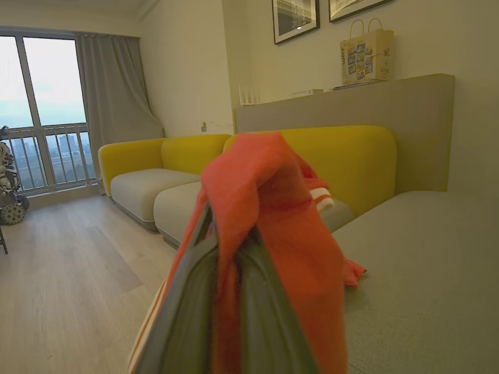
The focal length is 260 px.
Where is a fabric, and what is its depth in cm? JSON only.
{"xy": [122, 120], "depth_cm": 342.2}
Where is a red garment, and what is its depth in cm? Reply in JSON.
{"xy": [245, 181], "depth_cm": 9.0}
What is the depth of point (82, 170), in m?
3.50
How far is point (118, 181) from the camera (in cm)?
246.0
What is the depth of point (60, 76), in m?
3.27
